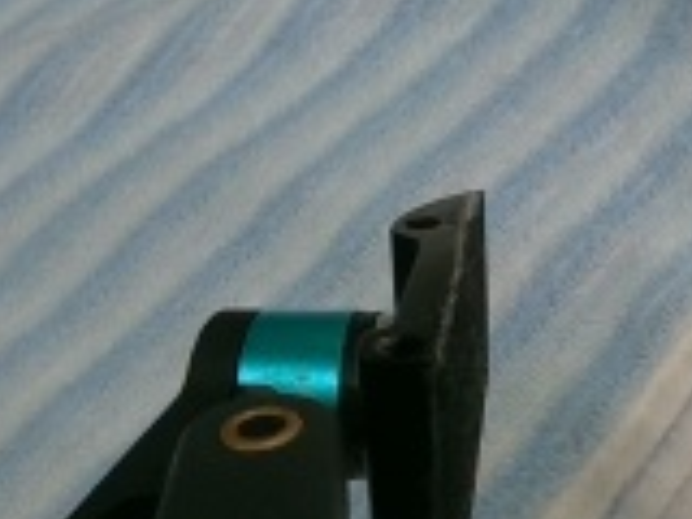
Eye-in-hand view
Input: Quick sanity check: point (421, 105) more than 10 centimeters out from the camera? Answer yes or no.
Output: Yes
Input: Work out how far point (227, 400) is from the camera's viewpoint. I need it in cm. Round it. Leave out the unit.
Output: 8
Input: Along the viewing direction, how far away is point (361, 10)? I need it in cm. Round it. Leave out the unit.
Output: 23
